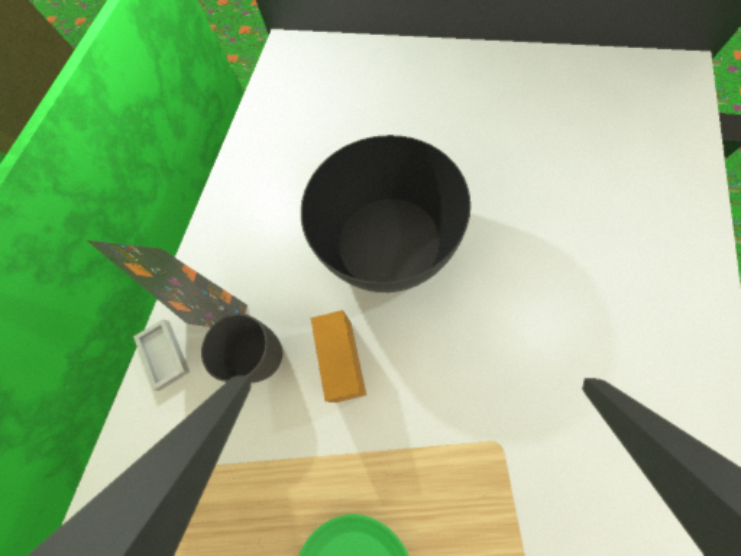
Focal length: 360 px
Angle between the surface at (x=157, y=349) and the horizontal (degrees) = 1 deg
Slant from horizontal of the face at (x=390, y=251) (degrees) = 0 deg
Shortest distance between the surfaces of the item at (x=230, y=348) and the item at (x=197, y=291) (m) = 0.010 metres
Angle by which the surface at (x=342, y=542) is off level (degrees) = 2 deg
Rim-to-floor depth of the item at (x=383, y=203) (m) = 0.102 metres
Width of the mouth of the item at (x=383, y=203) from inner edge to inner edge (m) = 0.196 metres
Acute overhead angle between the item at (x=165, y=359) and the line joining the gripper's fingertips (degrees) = 58 deg
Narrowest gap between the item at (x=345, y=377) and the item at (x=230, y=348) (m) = 0.052 metres
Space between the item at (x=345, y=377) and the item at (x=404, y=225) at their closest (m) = 0.031 metres
